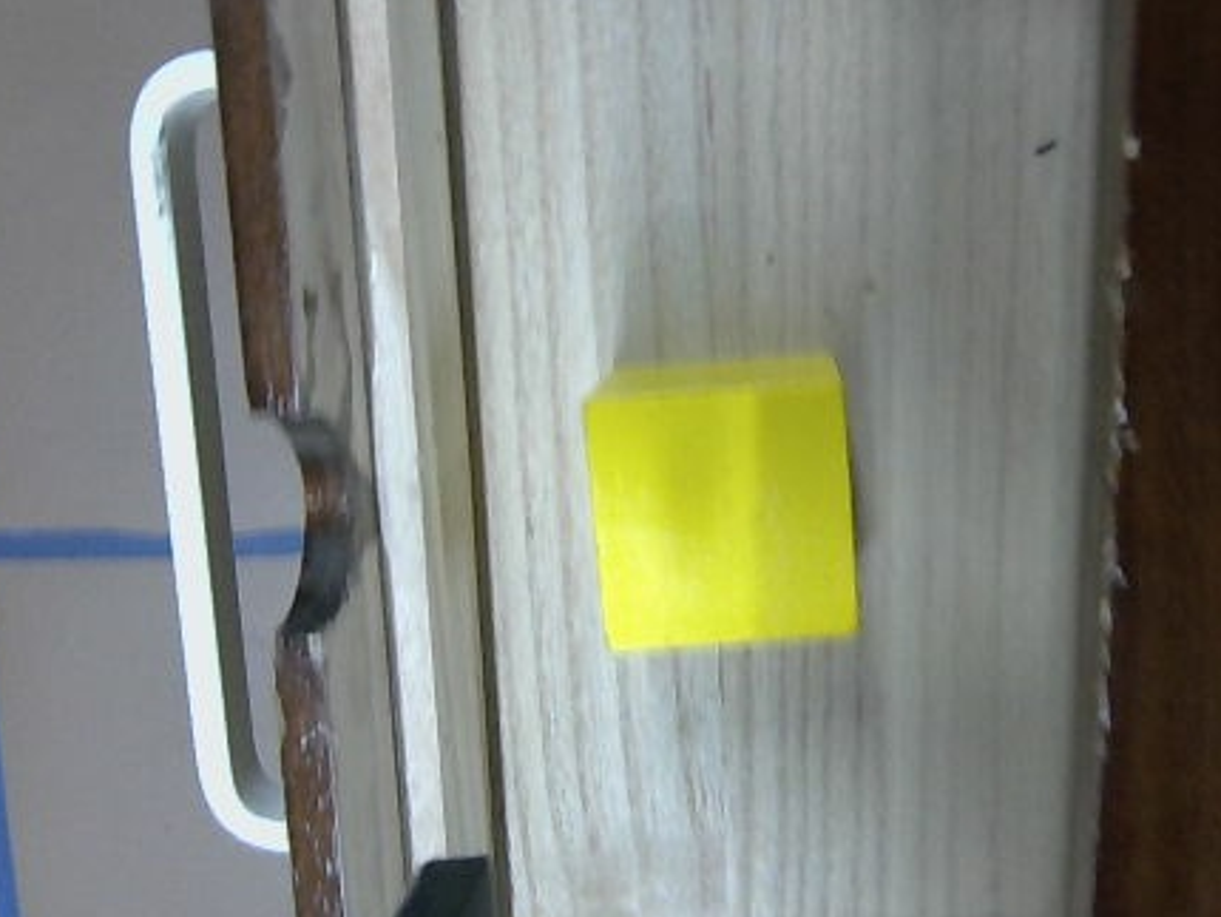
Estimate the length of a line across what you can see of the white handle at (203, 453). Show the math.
Actual span: about 15.9 cm
Endpoints: (167, 63), (239, 837)
Apparent span = sqrt((239 - 167)^2 + (837 - 63)^2) = 777 px
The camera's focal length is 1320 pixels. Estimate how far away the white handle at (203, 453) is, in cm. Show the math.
Depth = focal length * actual span / apparent span = 1320 * 15.9 / 777 = 27.0 cm
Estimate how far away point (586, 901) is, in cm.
31.4
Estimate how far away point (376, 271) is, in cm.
24.9
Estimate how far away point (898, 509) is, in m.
0.30
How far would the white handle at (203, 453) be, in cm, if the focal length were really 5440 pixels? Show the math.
Depth = focal length * actual span / apparent span = 5440 * 15.9 / 777 = 111.3 cm
